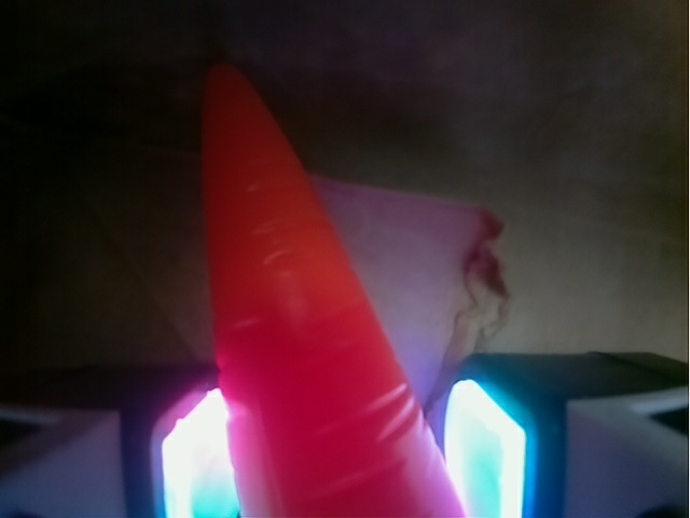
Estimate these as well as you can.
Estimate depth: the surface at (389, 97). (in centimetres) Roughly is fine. I'd estimate 10 centimetres.
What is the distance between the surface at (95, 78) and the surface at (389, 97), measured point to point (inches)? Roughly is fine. Approximately 3 inches.
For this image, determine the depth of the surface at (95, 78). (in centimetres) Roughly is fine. Close to 9 centimetres.
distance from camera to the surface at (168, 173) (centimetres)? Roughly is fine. The depth is 10 centimetres.
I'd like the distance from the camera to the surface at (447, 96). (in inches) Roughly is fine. 4 inches or so.
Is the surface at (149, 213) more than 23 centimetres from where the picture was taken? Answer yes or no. no
